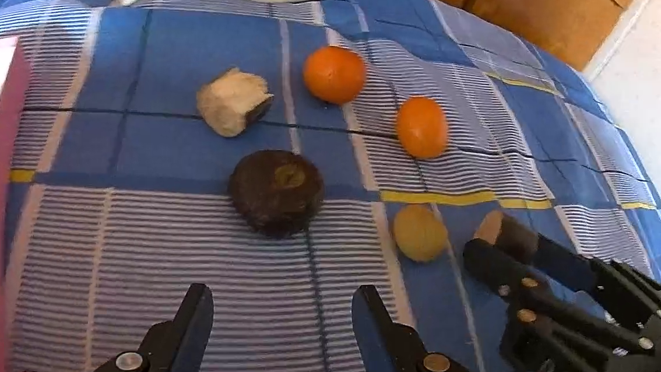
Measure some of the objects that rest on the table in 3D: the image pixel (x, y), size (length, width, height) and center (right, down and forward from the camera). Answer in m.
1. dark brown mushroom: [278, 193], [0.037, 0.037, 0.021], [-0.024, 0.005, 0.159] m

